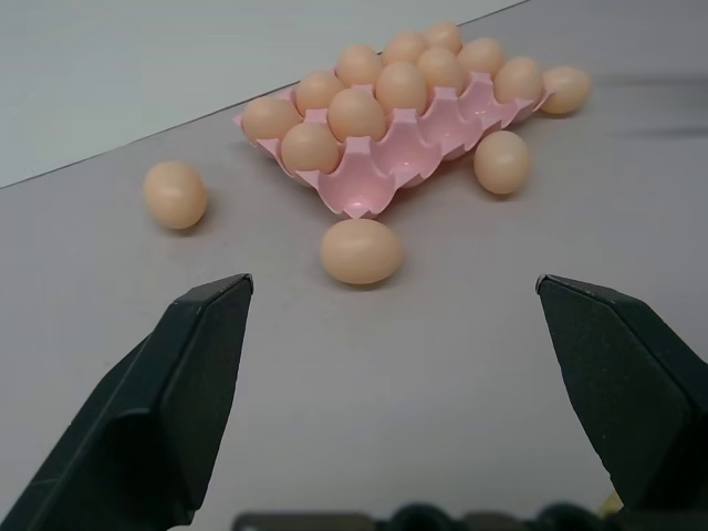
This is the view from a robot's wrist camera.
farther of pixel <438, 24> and pixel <191, 257>: pixel <438, 24>
depth at pixel <28, 459> (centimetres): 19.2
depth to pixel <379, 172> (centimetres): 28.4
pixel <55, 256> depth from viewpoint (centimetres): 26.3
straight-line distance pixel <28, 459> to pixel <438, 24> (centimetres): 41.6
Euclidean pixel <55, 256>–pixel <191, 257> (centimetres): 8.4
depth at pixel <627, 326> (centimetres): 7.2
